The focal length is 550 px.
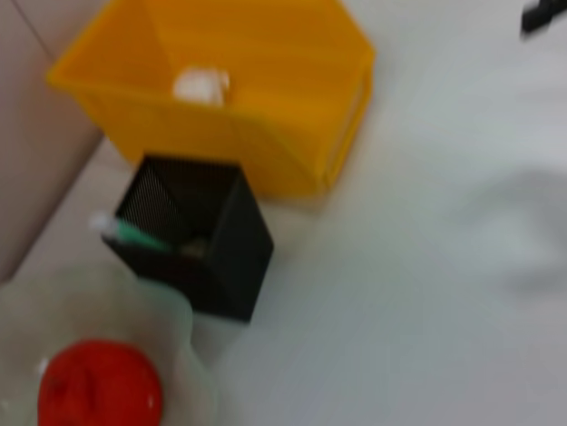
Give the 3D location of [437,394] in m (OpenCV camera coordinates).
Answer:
(0.100, 0.118, 0.361)

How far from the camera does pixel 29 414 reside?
40.4 cm

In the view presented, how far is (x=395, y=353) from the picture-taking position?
0.380 m

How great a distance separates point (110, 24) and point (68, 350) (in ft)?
0.879

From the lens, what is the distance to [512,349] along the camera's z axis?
0.368m

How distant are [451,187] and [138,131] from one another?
0.258 m

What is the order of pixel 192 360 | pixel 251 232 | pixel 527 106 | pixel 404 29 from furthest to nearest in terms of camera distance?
pixel 404 29, pixel 527 106, pixel 251 232, pixel 192 360

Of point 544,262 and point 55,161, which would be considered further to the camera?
point 55,161

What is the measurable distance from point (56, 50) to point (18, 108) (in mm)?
65

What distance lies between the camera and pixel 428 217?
1.433ft

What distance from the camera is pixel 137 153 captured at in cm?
49.4

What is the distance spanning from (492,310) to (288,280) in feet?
0.480

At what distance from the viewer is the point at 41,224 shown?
0.510m

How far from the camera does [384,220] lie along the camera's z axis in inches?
17.41

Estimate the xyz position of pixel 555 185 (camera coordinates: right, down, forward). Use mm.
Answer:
(210, -21, 433)

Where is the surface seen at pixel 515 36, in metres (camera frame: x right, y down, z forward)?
(0.219, -0.166, 0.529)

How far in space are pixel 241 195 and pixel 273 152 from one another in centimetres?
5.6

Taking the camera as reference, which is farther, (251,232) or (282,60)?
(282,60)

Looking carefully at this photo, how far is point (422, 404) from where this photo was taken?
1.177ft

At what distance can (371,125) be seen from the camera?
0.500 metres

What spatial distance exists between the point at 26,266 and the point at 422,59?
409mm

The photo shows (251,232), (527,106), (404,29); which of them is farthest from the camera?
(404,29)

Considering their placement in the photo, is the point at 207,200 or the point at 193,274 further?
the point at 207,200
